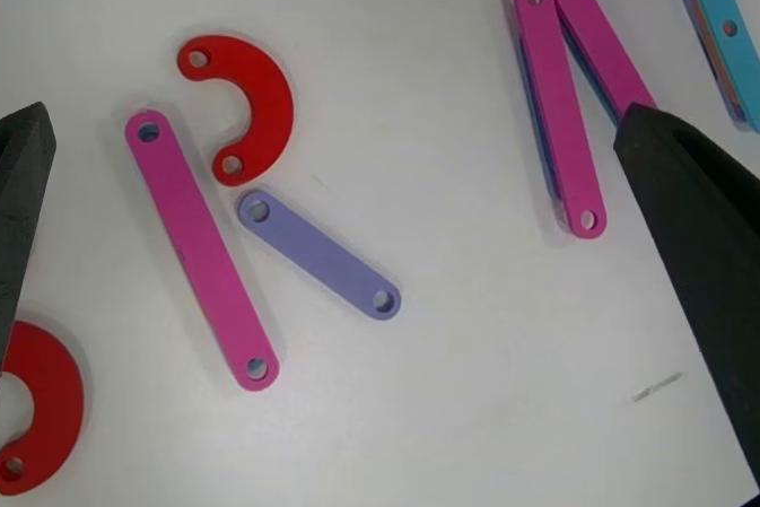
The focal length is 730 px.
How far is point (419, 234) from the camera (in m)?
0.345
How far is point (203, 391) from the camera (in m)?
0.319
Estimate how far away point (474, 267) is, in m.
0.349
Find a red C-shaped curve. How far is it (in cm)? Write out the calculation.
Pixel: (33, 455)
Endpoints: (29, 490), (50, 334)
Span in pixels = sqrt((50 - 29)**2 + (490 - 334)**2) = 157 px
Real span ~ 6.3 cm
Depth = focal length * real span / span in pixels = 730 * 6.3 / 157 = 29.3 cm
